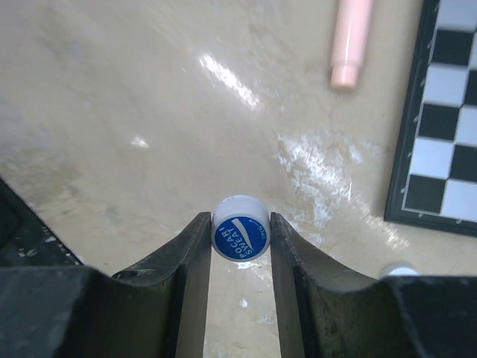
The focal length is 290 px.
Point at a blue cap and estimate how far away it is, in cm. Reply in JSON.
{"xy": [240, 237], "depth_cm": 13.6}
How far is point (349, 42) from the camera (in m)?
0.281
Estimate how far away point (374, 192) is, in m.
0.307
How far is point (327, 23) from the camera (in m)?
0.310
